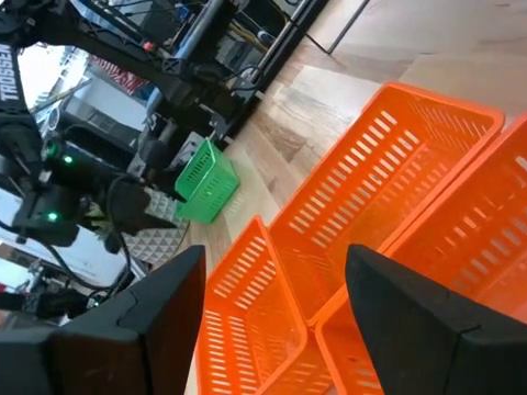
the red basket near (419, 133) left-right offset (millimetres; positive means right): 128
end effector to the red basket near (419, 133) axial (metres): 0.188
